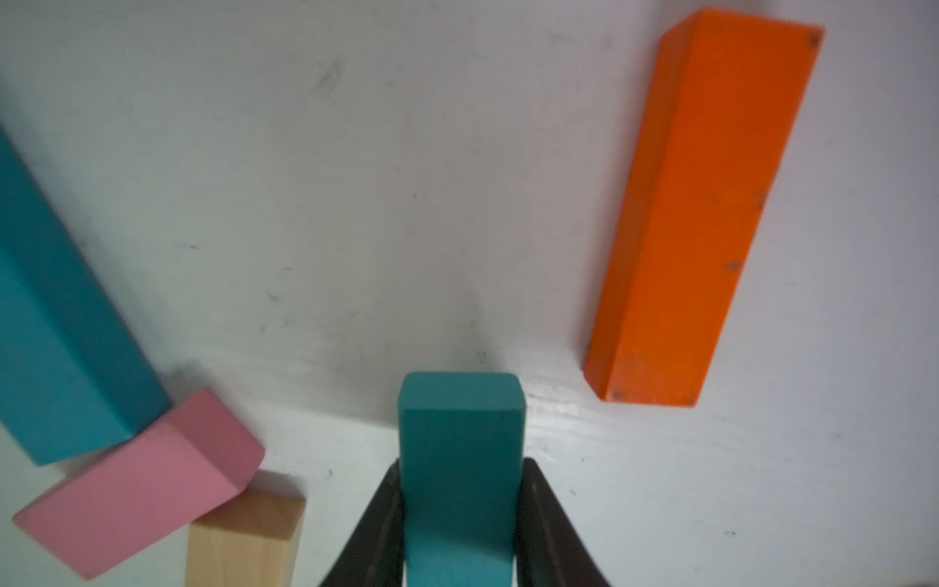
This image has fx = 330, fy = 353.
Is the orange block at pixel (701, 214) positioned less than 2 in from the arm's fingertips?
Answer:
no
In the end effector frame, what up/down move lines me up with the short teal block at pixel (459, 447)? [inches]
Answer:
Just 0.9 in up.
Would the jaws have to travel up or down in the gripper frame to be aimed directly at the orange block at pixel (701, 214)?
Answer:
It's up in the gripper's frame.
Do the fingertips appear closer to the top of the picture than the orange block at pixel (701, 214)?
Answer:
No.
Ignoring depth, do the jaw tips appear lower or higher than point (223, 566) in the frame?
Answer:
The jaw tips are higher in the frame.
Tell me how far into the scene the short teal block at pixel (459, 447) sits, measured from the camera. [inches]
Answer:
3.0 in or so.
